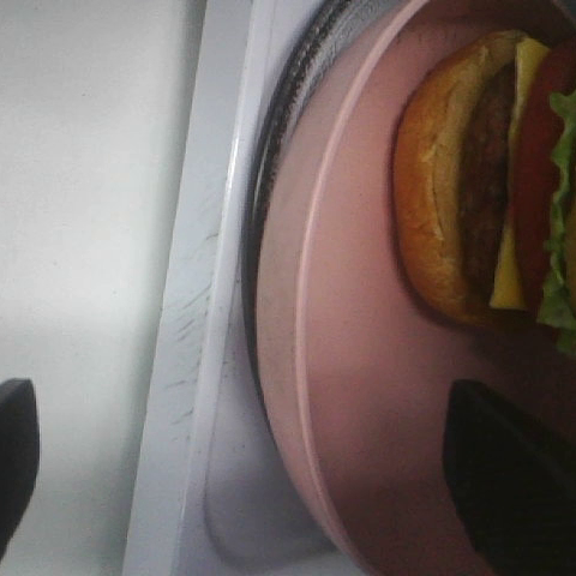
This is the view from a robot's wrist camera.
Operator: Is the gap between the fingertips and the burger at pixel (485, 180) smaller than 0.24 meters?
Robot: yes
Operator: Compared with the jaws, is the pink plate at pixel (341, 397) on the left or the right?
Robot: right
